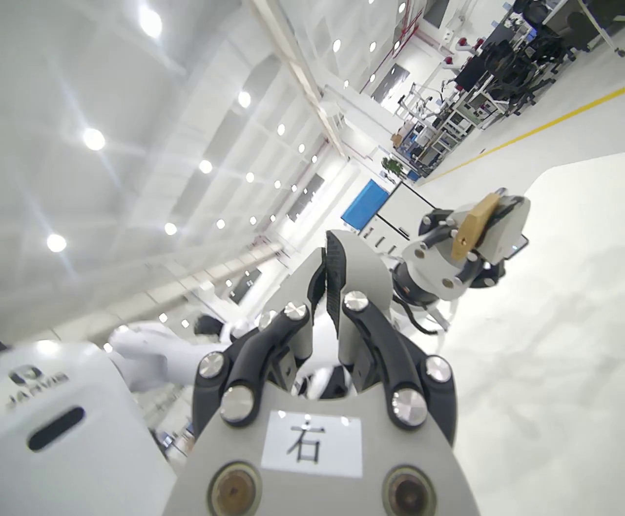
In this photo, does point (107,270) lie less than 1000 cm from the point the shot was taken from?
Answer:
yes
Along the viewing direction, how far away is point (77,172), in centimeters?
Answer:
about 277.4 cm
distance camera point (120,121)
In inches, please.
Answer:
about 114.5 in
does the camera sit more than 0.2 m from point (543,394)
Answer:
yes
